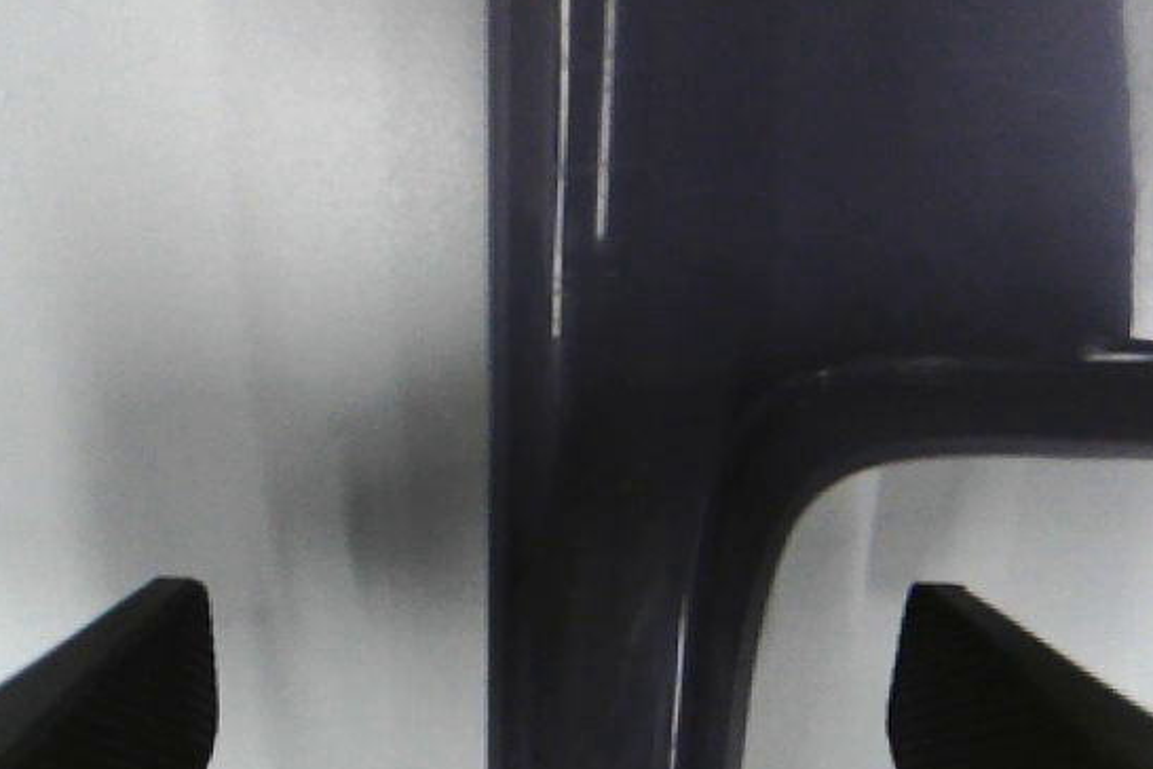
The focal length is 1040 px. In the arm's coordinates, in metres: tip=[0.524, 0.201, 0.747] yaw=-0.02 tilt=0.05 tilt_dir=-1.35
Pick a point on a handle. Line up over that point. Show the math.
Handle: pixel (596, 558)
Spot straight below the gripper: (556, 582)
Error right in the image ≈ 0.006 m
Error up in the image ≈ 0.004 m
Image right, in the arm's axes = (cos(yaw), sin(yaw)) = (cos(-0.02), sin(-0.02)) = (1.000, -0.020)
Image up, in the arm's axes = (-sin(yaw), cos(yaw)) = (0.020, 1.000)
Move = error right × image right + error up × image up = 0.006 × (1.000, -0.020) + 0.004 × (0.020, 1.000) = (0.006, 0.004) m
Goal = tip + move = (0.524, 0.201) + (0.006, 0.004) = (0.530, 0.205) m
Distance to move = √(0.006² + 0.004²) = 0.007 m
Lined up before the move (within 0.02 m)? 0.007 < 0.02, so yes
